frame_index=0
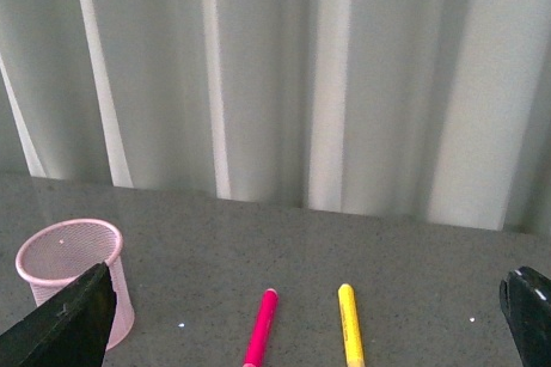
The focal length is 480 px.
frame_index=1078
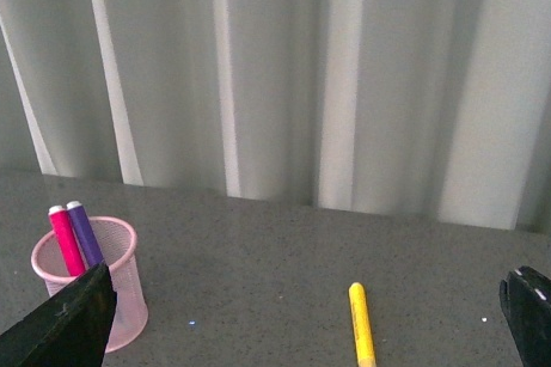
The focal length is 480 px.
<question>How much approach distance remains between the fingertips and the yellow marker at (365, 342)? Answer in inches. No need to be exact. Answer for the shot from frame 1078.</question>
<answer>9 inches.</answer>
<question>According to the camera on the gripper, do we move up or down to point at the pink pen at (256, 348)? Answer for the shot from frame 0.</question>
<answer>Down.</answer>
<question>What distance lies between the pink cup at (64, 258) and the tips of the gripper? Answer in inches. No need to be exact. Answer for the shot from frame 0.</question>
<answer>16 inches.</answer>
